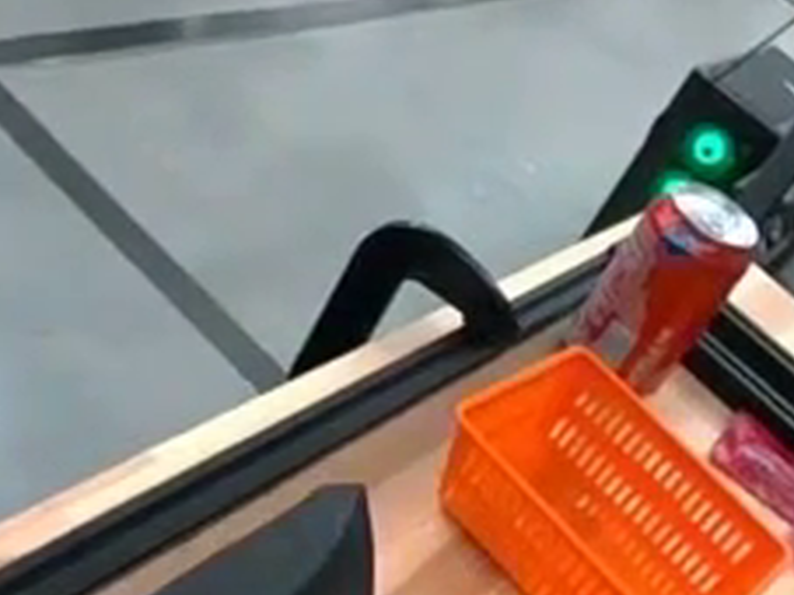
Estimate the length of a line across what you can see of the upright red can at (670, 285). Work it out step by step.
Real size ~ 6.4 cm
Edge pixels: (618, 248), (712, 315)
Size in pixels = sqrt((712 - 618)**2 + (315 - 248)**2) = 115 px
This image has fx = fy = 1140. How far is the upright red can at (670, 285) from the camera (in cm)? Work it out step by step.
Depth = focal length * real size / size in pixels = 1140 * 6.4 / 115 = 63.4 cm
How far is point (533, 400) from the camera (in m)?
0.57
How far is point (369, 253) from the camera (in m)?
0.64
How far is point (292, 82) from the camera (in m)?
2.49
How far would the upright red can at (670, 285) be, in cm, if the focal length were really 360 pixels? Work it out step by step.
Depth = focal length * real size / size in pixels = 360 * 6.4 / 115 = 20.0 cm
